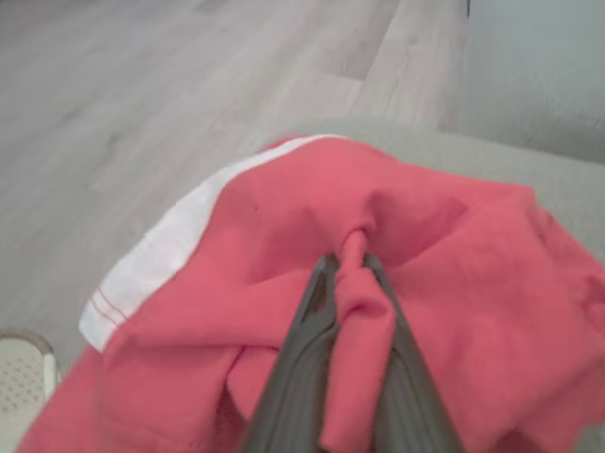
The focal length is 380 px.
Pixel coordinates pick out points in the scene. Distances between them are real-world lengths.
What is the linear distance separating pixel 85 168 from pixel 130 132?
5.56 inches

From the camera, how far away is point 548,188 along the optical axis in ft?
0.770

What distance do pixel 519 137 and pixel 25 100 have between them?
120.5 centimetres

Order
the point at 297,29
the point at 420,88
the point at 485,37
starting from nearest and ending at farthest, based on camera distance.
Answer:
the point at 485,37 < the point at 420,88 < the point at 297,29

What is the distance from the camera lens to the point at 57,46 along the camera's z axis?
50.39 inches

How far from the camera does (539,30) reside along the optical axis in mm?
486

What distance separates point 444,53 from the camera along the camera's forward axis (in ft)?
3.985

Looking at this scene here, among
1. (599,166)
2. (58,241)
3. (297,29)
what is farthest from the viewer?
(297,29)

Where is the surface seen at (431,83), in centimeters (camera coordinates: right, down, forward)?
(38.6, -42.8, 107.7)

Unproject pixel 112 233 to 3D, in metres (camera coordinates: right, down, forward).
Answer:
(-0.348, 0.013, 0.731)

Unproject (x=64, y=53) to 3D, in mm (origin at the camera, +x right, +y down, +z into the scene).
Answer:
(-740, -542, 1243)

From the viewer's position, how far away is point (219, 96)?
1.045 m

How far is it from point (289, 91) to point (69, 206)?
607 mm

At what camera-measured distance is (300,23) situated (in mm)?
1377

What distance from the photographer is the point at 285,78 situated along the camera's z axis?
110.4cm

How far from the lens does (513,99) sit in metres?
0.434

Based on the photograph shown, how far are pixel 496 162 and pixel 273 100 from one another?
0.848 m

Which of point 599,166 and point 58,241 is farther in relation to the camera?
point 58,241

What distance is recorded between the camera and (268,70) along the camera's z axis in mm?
1136

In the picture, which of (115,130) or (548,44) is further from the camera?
(115,130)

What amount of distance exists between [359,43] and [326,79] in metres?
0.282

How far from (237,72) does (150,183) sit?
496mm

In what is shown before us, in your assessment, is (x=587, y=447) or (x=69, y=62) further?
(x=69, y=62)
